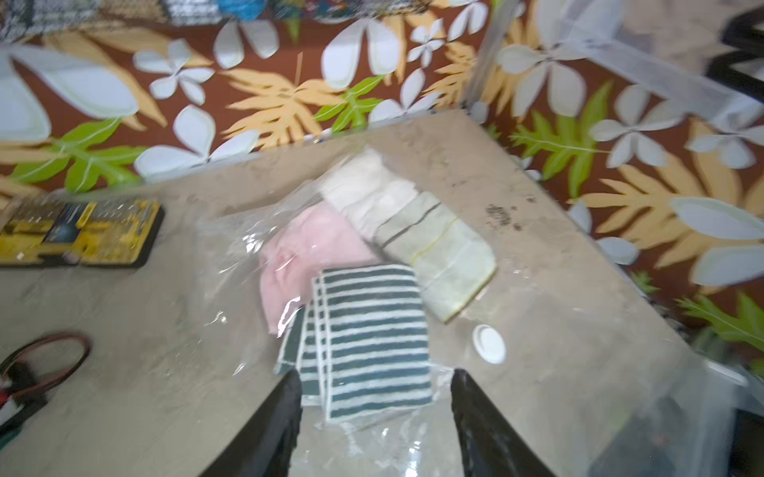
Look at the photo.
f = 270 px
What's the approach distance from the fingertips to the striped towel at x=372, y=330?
0.204 m

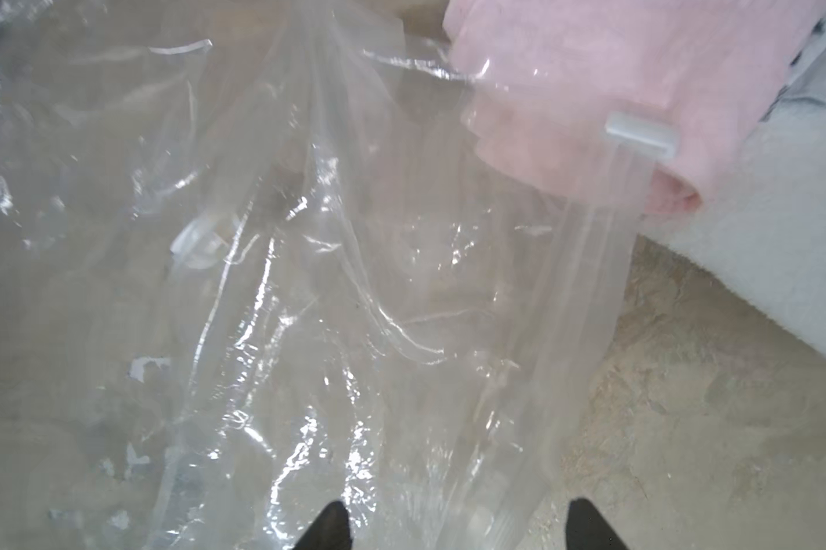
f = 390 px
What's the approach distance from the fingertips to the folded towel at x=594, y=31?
0.168 m

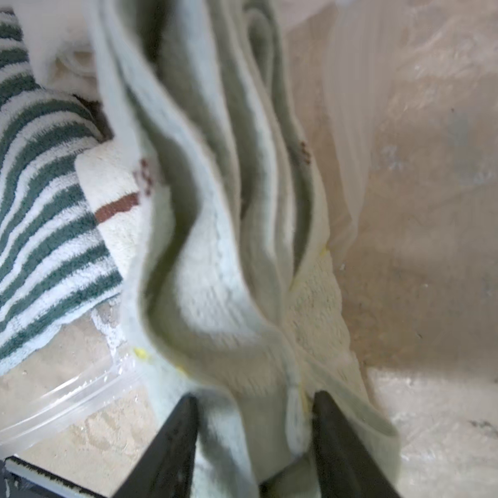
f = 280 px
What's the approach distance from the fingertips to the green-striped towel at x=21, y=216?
0.079 m

